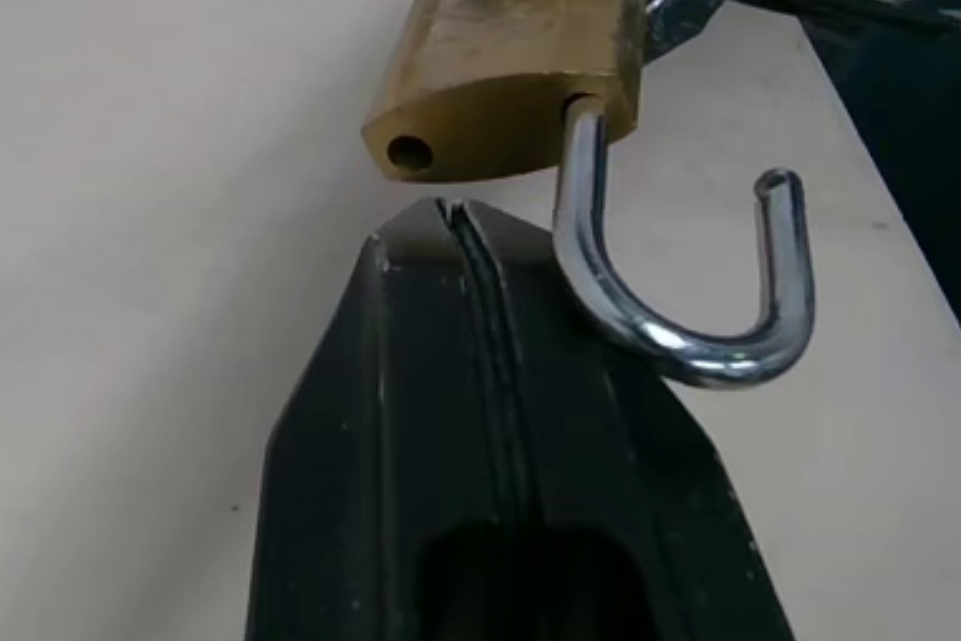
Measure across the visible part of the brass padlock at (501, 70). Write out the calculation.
True span ≈ 2.4 cm
Opposite edges: (374, 111), (641, 26)
Apparent span = √((641 - 374)² + (111 - 26)²) = 280 px
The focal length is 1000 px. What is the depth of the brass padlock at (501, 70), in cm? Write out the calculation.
Distance = focal length × true span / apparent span = 1000 × 2.4 / 280 = 8.6 cm
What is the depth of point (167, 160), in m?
0.258
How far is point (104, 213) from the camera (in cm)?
24.1
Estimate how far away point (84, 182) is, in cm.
24.6
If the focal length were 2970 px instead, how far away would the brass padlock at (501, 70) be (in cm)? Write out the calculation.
Distance = focal length × true span / apparent span = 2970 × 2.4 / 280 = 25.5 cm
